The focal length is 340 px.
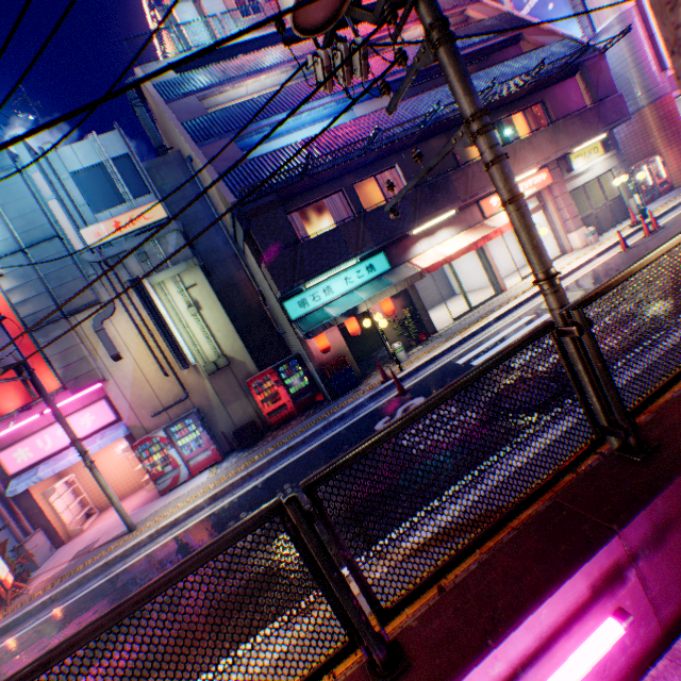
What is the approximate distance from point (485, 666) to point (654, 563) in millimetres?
1432

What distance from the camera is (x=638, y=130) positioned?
1812 cm

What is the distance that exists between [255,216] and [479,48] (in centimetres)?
1397

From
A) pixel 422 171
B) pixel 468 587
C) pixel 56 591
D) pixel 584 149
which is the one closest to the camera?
pixel 468 587

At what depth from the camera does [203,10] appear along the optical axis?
56.2 feet

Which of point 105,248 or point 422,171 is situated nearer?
point 422,171

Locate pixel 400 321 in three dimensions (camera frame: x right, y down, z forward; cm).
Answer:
(250, -77, 1415)

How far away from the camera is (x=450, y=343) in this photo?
1200cm

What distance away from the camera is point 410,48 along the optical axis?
15820 mm

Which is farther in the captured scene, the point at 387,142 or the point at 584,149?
the point at 584,149

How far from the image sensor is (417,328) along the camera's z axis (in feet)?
47.1

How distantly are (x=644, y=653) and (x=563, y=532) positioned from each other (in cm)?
91

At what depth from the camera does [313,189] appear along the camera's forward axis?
12.8 meters

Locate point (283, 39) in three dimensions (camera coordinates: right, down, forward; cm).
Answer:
(-78, -412, 467)

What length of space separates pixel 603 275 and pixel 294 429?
11612 mm

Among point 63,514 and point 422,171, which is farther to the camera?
point 63,514

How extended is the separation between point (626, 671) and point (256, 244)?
40.8 ft

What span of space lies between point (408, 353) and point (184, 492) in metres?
9.24

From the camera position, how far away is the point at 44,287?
37.6 ft

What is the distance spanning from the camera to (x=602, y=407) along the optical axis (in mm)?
2953

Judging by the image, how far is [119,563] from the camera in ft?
29.2

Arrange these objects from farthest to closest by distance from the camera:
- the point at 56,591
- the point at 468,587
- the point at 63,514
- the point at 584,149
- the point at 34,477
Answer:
1. the point at 584,149
2. the point at 63,514
3. the point at 34,477
4. the point at 56,591
5. the point at 468,587

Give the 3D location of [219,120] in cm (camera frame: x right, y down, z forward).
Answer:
(-471, -858, 1329)
